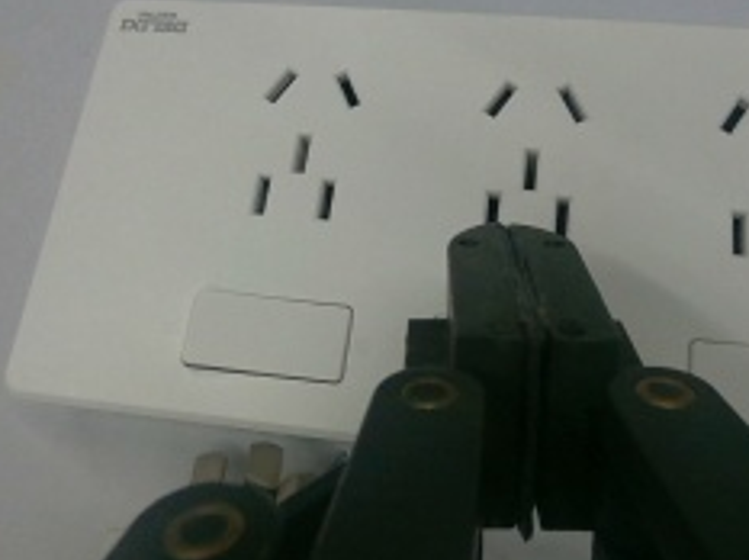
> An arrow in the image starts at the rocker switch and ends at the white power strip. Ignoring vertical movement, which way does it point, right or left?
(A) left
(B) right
B
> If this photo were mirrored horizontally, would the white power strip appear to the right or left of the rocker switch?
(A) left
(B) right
A
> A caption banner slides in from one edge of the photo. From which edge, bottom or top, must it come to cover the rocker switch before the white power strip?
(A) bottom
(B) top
A
